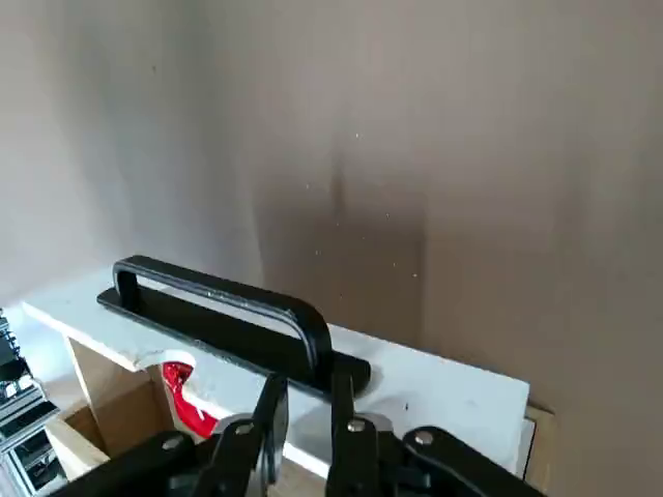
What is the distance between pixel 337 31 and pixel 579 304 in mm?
246

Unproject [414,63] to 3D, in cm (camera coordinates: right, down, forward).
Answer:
(5.3, -12.1, 25.9)

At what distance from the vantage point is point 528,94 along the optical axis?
9.04 inches

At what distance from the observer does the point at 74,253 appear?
0.677m

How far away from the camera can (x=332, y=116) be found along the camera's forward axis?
1.004 ft

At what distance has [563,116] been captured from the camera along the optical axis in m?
0.225

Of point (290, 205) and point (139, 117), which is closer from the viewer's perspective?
point (290, 205)

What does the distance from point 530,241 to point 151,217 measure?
1.408ft

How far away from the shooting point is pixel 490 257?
0.278 meters

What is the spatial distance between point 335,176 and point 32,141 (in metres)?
0.547

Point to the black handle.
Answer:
(223, 311)

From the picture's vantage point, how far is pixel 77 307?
10.13 inches

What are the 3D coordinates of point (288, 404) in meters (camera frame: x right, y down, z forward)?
(-0.018, 0.061, 0.158)

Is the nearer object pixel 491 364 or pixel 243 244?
pixel 491 364

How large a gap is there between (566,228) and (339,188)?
165 millimetres

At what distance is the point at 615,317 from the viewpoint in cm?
24.8

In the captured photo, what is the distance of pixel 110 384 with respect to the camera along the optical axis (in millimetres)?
338

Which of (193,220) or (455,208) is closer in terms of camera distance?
(455,208)
